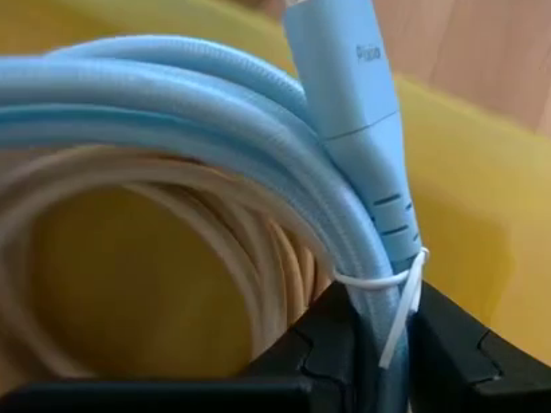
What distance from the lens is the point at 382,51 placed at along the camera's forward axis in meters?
0.076

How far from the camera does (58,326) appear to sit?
168mm

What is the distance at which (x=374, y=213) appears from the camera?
7.7 cm

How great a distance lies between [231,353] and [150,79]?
0.386ft

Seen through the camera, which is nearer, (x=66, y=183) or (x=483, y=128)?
(x=66, y=183)

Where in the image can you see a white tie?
(396, 333)

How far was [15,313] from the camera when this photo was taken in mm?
158

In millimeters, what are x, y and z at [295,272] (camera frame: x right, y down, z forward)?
(7, 23, 147)

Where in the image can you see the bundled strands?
[373,295]

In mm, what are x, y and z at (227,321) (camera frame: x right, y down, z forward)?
(-17, 43, 165)

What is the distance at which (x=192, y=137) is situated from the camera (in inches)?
3.15

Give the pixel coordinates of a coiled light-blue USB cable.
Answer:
(103, 122)

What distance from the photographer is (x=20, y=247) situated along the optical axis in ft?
0.525

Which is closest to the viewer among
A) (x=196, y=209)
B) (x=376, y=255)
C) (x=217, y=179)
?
(x=376, y=255)

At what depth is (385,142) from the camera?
7.5cm

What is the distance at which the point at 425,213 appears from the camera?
0.165 m

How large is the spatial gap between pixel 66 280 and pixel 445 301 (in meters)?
0.139

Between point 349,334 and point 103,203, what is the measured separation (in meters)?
0.124

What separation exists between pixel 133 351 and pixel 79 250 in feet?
0.139
